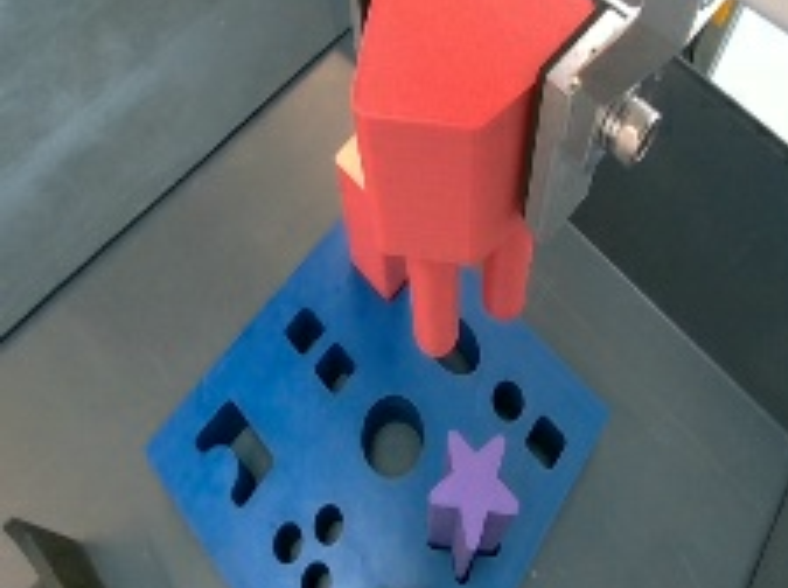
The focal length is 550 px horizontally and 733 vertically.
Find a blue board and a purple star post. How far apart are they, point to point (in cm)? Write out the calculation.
Blue board: at (292, 460), depth ≈ 36.8 cm
Purple star post: at (471, 509), depth ≈ 26.3 cm
Difference in the image plane ≈ 11.5 cm
Depth difference = 36.8 - 26.3 = 10.5 cm
Straight-line distance = √(difference in the image plane² + depth difference²) = √(11.5² + 10.5²) = 15.6 cm
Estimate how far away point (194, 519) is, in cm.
35.1
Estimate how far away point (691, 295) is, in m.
0.448
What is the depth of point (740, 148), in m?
0.377
